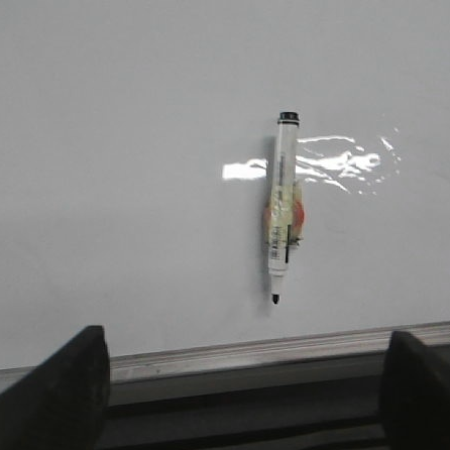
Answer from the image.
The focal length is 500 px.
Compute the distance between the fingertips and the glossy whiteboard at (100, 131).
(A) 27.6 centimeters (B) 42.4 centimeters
A
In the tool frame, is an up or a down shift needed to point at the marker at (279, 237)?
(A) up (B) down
B
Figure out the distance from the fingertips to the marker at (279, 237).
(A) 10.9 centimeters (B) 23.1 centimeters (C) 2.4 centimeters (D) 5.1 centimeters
B
